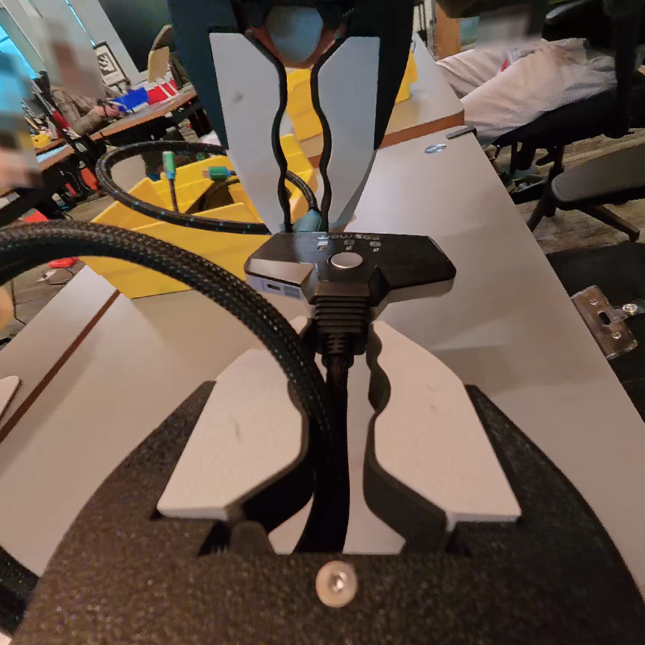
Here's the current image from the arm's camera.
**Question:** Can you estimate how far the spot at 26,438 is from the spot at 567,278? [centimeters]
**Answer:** 58.3 cm

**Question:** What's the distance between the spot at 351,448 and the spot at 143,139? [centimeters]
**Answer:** 386.2 cm

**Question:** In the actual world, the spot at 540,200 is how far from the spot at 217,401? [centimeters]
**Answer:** 159.9 cm

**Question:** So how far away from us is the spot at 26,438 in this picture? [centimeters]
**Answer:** 36.8 cm

